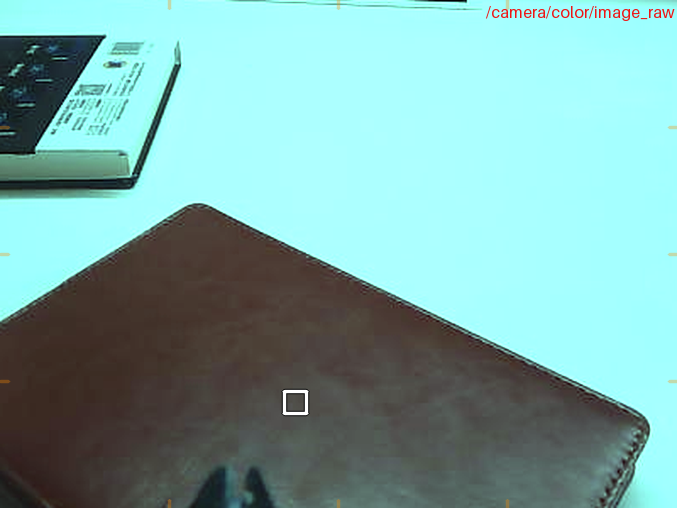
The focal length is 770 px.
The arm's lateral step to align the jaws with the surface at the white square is 0.004 m to the right.
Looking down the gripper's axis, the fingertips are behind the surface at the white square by 0.120 m.
